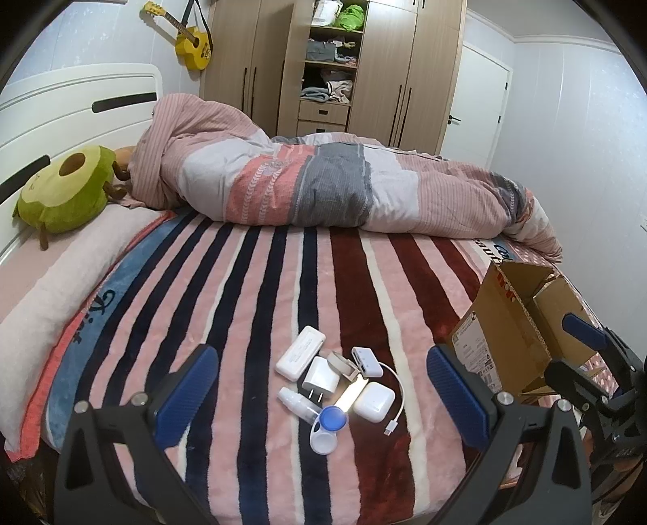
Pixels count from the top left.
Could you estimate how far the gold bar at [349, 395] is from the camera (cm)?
~28.7 cm
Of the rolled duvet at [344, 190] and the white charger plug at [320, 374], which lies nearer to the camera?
the white charger plug
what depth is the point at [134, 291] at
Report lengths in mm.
~374 mm
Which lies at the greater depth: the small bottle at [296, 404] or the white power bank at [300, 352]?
the white power bank
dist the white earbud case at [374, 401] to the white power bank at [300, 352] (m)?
~0.119 m
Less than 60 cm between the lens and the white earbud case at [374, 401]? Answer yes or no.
yes
